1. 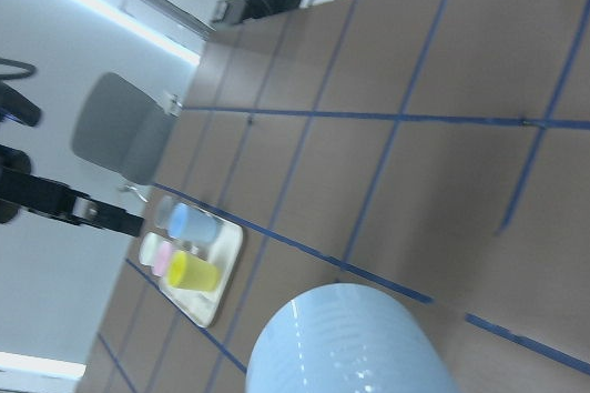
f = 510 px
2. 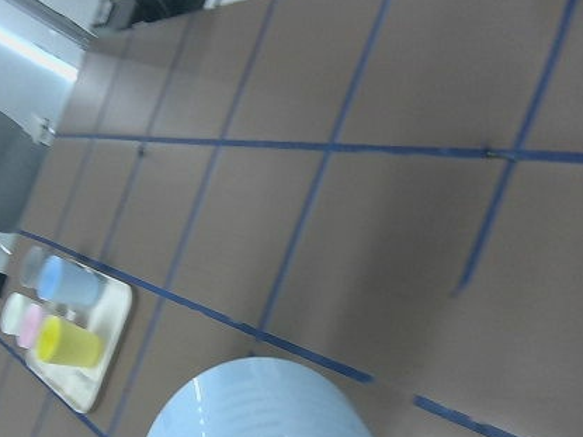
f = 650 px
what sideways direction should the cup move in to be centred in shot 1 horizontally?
right

